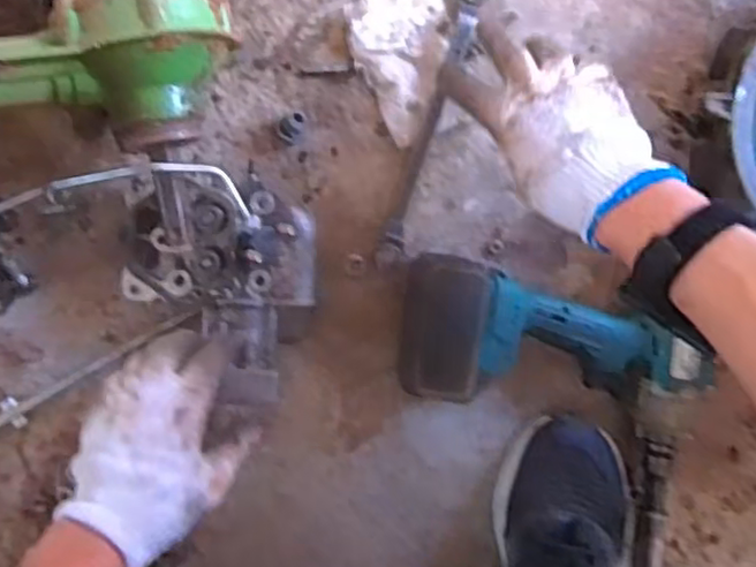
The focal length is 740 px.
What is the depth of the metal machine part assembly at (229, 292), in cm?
60.4
